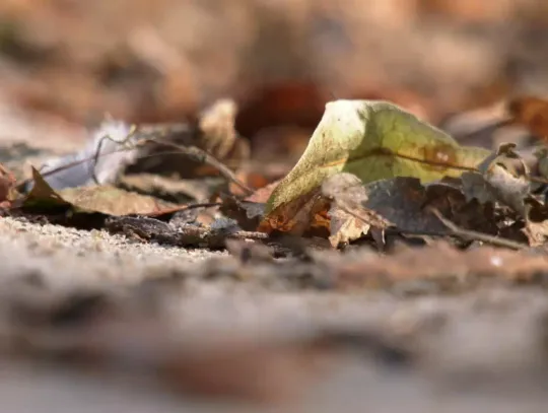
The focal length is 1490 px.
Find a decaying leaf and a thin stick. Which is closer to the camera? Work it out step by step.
Decaying leaf: at (369, 151), depth ≈ 36.8 cm
Thin stick: at (203, 159), depth ≈ 42.3 cm
Comparison: 36.8 < 42.3
Closer to the camera: decaying leaf
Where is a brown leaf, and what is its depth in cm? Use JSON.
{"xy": [408, 204], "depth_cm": 34.1}
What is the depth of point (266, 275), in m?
0.285
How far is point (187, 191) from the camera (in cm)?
43.8
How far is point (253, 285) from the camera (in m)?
0.279
